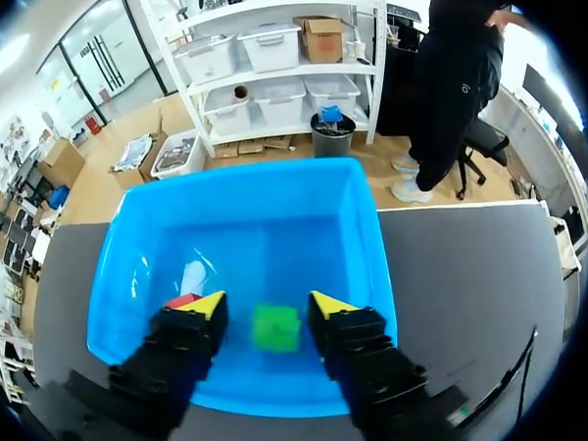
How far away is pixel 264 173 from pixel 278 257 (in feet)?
0.248

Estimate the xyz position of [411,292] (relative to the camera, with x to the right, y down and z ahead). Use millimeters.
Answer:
(108, 65, 159)

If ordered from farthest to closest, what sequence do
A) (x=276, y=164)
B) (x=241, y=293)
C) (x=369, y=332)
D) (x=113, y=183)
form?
(x=113, y=183) → (x=241, y=293) → (x=276, y=164) → (x=369, y=332)

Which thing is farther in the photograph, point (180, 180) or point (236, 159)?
point (236, 159)

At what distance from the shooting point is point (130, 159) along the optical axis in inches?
41.81

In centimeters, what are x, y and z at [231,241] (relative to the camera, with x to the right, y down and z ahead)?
(-6.0, 2.1, 19.5)

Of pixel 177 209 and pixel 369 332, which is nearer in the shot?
pixel 369 332

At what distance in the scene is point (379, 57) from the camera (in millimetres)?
754

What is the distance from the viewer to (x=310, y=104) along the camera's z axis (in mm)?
1100

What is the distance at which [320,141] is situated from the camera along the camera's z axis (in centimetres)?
105.0

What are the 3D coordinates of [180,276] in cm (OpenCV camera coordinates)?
(-11.2, 5.7, 18.0)

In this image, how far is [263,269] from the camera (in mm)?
180

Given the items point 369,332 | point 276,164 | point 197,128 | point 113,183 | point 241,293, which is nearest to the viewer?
point 369,332

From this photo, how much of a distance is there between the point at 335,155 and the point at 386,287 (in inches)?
43.39

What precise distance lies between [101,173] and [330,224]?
8.219 feet

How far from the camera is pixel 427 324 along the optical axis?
0.141 m

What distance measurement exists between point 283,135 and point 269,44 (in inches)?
26.04

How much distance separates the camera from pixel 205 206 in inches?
7.22

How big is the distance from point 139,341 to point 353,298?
0.699ft

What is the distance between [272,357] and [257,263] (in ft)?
0.280

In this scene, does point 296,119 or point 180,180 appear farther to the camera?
point 296,119

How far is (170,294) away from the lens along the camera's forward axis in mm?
172

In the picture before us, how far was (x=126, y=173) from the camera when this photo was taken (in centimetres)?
102.8
